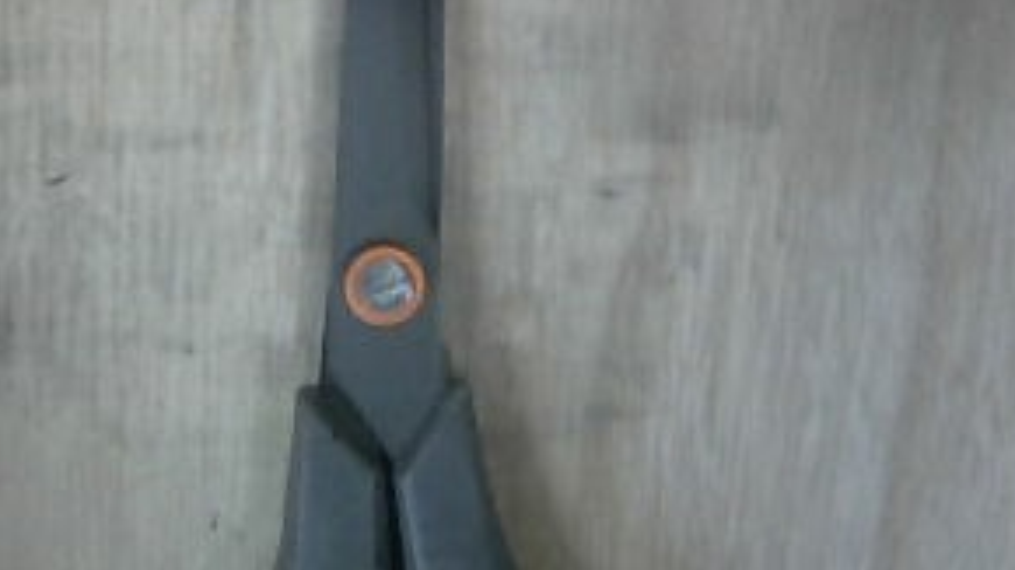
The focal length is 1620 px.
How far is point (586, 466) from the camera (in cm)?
22.6
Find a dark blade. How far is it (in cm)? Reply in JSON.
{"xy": [386, 368], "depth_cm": 21.5}
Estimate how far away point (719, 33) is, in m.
0.215
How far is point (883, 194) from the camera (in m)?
0.221
